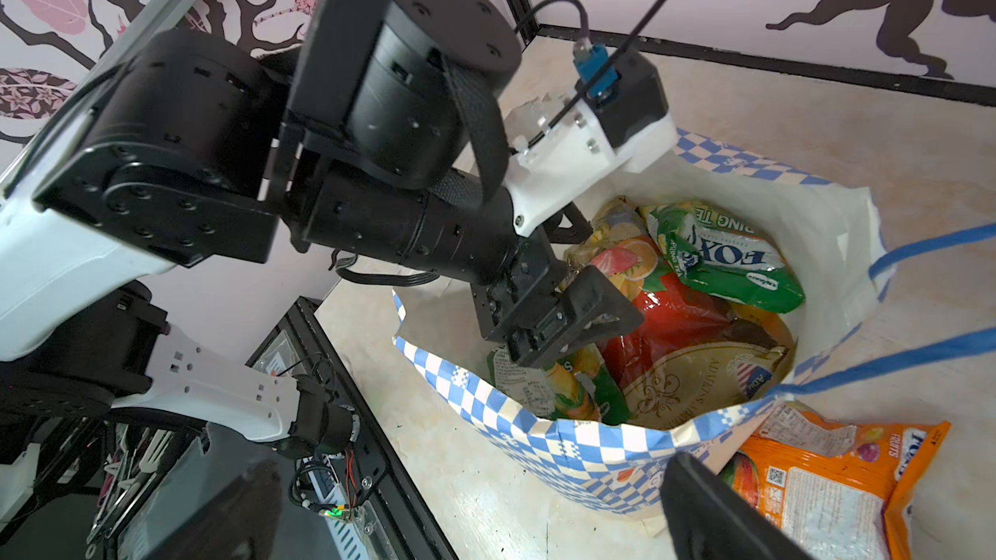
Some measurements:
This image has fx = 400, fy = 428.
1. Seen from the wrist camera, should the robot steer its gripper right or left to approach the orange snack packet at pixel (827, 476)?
right
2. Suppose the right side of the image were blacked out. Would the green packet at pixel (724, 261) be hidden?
yes
